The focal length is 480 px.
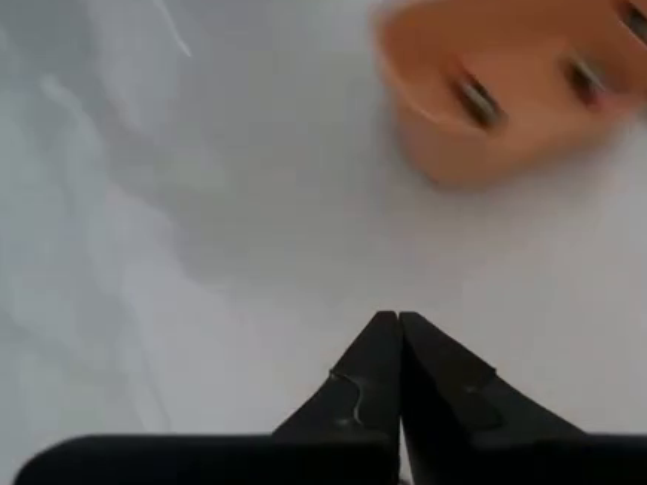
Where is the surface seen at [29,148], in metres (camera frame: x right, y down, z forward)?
(-0.185, -0.059, 0.312)

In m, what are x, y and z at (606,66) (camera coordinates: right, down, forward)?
(0.167, -0.104, 0.275)

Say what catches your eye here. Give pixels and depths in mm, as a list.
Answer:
- orange bin (521,76): 298 mm

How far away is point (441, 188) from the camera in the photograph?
10.53 inches

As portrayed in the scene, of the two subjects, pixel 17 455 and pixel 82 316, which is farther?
pixel 82 316

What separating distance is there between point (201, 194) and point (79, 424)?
132mm

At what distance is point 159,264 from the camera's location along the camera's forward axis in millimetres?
261

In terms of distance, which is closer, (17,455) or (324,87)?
(17,455)

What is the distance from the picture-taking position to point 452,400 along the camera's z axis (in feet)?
0.21

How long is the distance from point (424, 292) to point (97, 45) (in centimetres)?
29.6

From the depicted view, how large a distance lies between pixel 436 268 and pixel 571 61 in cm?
16.6

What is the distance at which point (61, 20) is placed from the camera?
1.230ft

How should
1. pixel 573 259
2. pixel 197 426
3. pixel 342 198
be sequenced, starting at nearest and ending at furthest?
pixel 197 426 < pixel 573 259 < pixel 342 198

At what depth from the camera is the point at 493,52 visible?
306 mm

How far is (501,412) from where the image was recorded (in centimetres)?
6.1

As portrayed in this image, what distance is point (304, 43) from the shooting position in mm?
337

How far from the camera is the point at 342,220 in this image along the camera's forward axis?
263 mm

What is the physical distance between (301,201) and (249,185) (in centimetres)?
3.3
